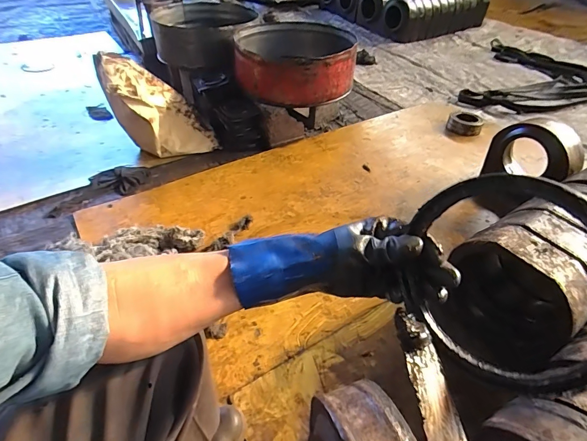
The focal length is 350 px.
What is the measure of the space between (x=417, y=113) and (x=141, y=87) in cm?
142.2

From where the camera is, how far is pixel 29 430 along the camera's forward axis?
1.137 feet

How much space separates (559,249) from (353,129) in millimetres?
1169

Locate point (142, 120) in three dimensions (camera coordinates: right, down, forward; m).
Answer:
(-0.587, -0.387, 1.361)

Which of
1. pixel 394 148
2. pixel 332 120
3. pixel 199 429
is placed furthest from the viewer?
pixel 332 120

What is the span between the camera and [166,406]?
425 mm

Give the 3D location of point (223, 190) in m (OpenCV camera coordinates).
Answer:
(-0.280, -0.120, 1.407)

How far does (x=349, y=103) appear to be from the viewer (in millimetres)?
2024

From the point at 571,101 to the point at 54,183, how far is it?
294.0cm

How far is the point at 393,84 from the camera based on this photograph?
2290mm

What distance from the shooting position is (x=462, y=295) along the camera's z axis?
101.6cm

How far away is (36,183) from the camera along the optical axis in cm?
138.5

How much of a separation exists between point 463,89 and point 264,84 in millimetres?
1479

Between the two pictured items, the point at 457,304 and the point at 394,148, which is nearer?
the point at 457,304

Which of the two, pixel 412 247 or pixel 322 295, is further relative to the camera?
pixel 322 295

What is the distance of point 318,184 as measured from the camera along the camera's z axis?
4.813 ft

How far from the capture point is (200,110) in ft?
5.302

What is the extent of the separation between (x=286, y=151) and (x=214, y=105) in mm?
379

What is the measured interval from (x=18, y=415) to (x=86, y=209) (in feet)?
3.554

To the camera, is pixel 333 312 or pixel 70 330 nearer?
pixel 70 330

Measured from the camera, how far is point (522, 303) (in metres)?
0.943

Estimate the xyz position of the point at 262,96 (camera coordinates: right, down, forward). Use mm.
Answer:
(-131, -528, 1492)

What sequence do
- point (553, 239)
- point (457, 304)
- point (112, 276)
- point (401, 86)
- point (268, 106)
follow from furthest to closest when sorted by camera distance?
point (401, 86) > point (268, 106) > point (457, 304) > point (553, 239) > point (112, 276)
